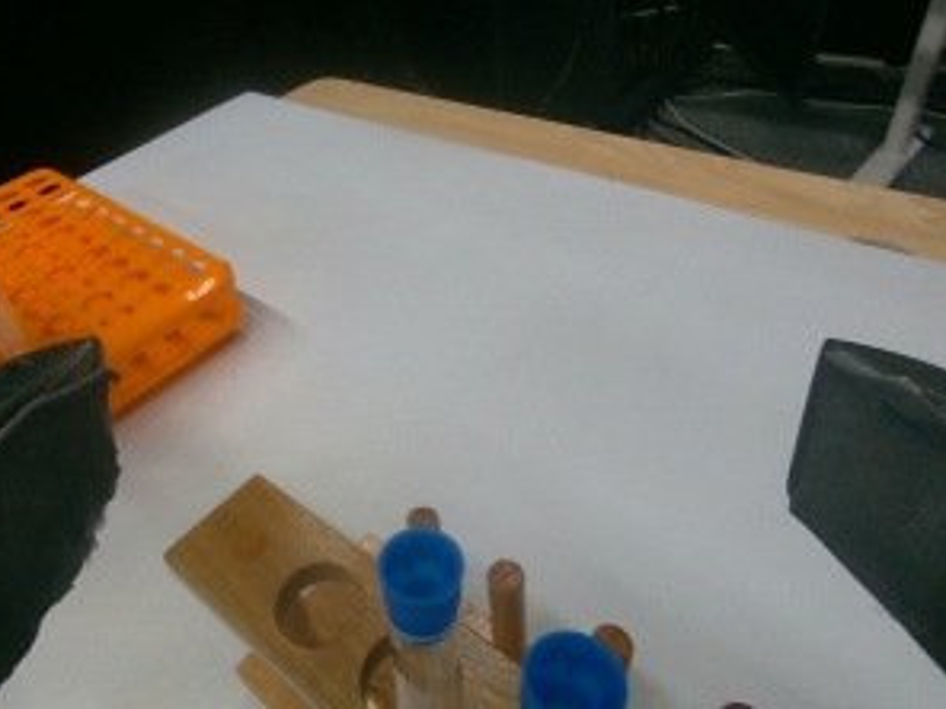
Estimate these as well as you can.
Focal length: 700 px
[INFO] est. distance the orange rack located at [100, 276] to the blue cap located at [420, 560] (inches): 11.8
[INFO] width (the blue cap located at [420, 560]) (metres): 0.015
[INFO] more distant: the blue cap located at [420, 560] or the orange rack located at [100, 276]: orange rack
